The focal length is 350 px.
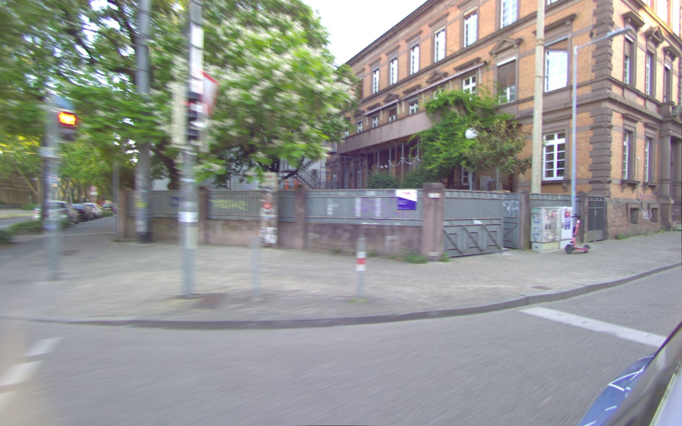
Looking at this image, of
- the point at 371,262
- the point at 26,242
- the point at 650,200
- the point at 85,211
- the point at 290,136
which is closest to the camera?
the point at 371,262

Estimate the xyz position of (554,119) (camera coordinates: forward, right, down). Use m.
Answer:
(17.31, 10.69, -4.21)

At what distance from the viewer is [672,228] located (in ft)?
61.1

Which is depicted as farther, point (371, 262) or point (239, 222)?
point (239, 222)

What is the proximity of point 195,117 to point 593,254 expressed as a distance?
37.9 ft

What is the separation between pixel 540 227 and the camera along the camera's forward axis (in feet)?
37.0

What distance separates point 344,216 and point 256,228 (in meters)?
2.90

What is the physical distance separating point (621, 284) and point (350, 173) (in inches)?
1141

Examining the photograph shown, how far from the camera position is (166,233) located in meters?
12.3

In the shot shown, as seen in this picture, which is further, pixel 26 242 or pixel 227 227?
pixel 26 242

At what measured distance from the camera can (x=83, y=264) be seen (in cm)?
823

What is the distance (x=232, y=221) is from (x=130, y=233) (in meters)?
4.55

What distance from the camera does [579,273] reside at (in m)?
8.08

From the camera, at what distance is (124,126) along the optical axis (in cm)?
1054

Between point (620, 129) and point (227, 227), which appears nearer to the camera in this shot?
point (227, 227)

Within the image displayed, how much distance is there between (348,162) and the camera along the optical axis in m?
36.2

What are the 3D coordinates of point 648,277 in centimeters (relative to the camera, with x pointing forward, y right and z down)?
(826, 731, 153)

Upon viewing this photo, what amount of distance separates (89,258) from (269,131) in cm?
560

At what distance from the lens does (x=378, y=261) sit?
866 cm

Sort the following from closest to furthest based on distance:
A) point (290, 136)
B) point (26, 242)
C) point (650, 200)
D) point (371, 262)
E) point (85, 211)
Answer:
point (371, 262), point (290, 136), point (26, 242), point (650, 200), point (85, 211)

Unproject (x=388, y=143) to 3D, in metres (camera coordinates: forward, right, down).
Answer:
(26.25, 3.85, -4.70)

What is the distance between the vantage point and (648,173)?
59.2 ft

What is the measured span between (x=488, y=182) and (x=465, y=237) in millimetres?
9608
